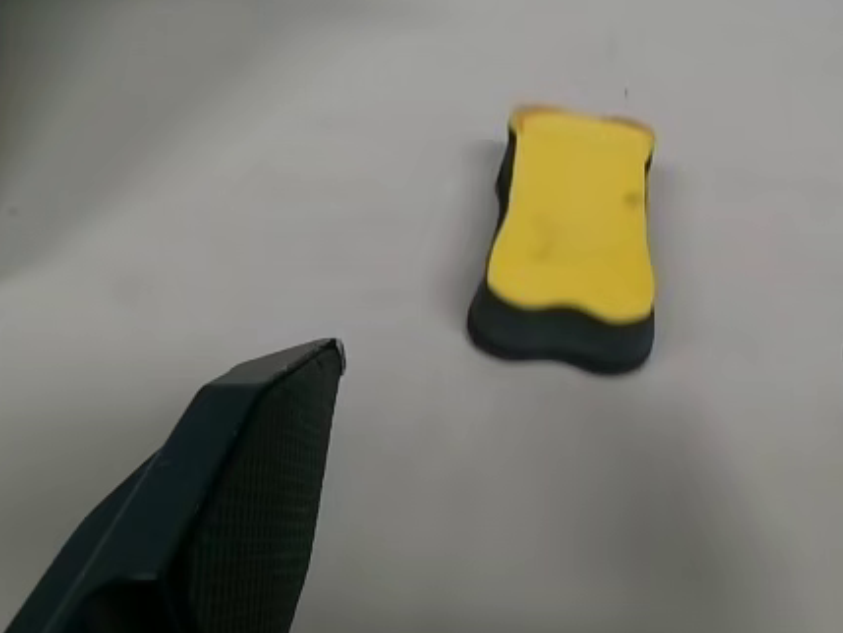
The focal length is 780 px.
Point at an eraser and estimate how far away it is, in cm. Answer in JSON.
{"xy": [568, 234], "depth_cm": 17.3}
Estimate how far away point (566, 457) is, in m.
0.146
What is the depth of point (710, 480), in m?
0.143
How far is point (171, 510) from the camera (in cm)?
6.2
